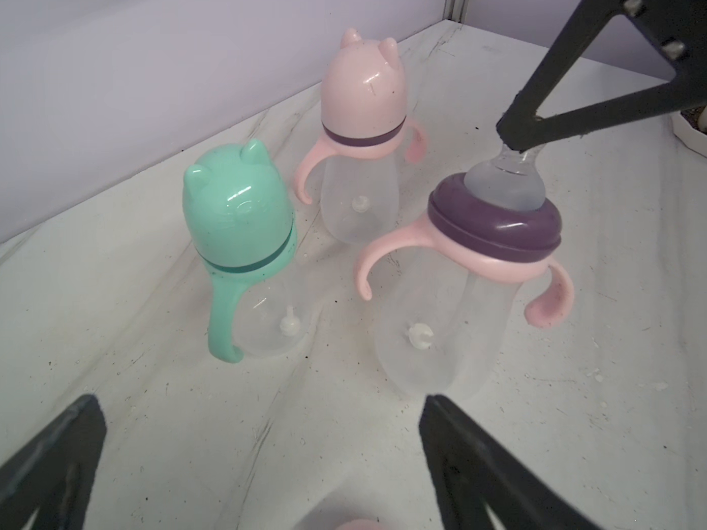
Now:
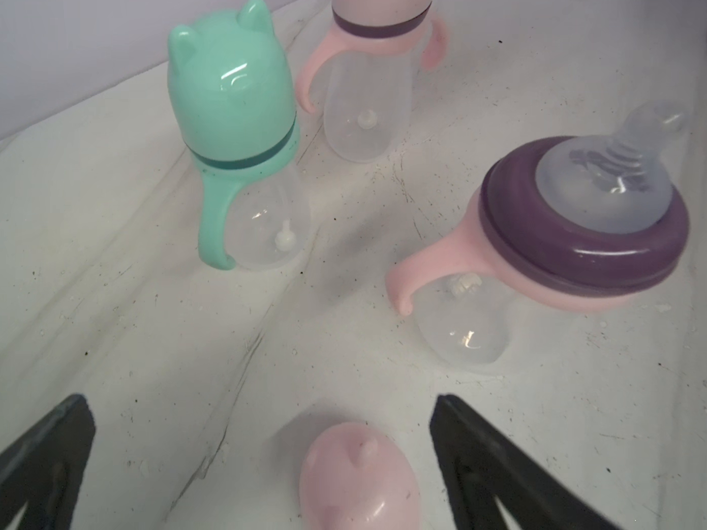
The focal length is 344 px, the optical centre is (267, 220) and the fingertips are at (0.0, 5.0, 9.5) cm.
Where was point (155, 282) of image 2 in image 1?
[166, 370]
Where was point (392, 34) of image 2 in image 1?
[373, 143]
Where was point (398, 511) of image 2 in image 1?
out of view
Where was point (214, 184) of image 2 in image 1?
[223, 285]
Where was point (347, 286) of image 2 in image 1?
[351, 370]
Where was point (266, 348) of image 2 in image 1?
[274, 438]
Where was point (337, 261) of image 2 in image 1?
[340, 344]
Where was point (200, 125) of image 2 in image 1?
[210, 239]
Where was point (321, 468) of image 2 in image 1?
out of view
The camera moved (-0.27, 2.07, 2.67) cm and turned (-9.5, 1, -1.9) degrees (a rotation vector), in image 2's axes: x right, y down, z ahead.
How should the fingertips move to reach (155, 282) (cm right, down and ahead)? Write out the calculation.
In image 1: (166, 370)
Lens distortion: small, but non-square pixels can throw off triangulation
Depth by eye ≈ 30.4 cm
Right of the camera ≈ -9.9 cm
Down from the camera ≈ 5.1 cm
From the fingertips = (right, down, depth) - fingertips = (-9.9, 5.1, 30.4) - (0.0, 5.0, 9.5) = (-9.9, 0.1, 20.9) cm
If I closed now, would that point be between the fingertips? no
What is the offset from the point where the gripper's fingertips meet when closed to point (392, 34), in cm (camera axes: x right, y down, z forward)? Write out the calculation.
In image 1: (373, 143)
Lens distortion: small, but non-square pixels can throw off triangulation
Depth by eye ≈ 23.2 cm
Right of the camera ≈ 8.4 cm
Down from the camera ≈ -11.8 cm
From the fingertips = (right, down, depth) - fingertips = (8.4, -11.8, 23.2) - (0.0, 5.0, 9.5) = (8.4, -16.8, 13.7) cm
If I closed now, would that point be between the fingertips? no
